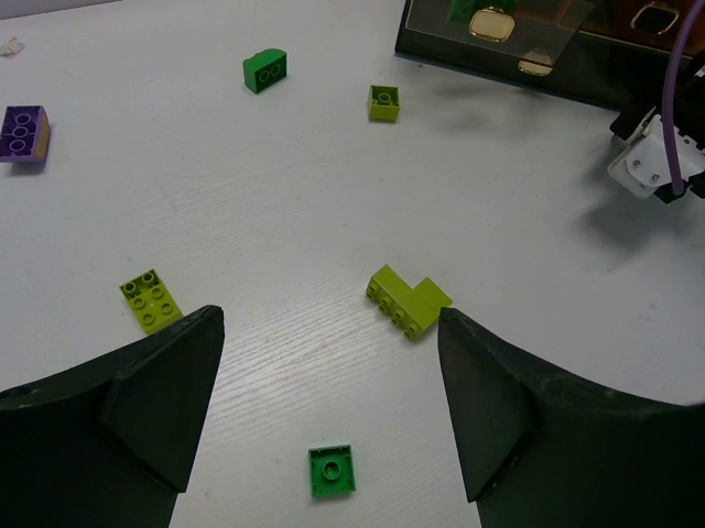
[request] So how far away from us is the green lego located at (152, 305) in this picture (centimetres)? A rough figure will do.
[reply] 35 centimeters
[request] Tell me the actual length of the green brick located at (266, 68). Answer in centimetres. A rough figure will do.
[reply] 5 centimeters
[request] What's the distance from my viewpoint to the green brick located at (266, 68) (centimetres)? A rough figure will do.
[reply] 47 centimeters
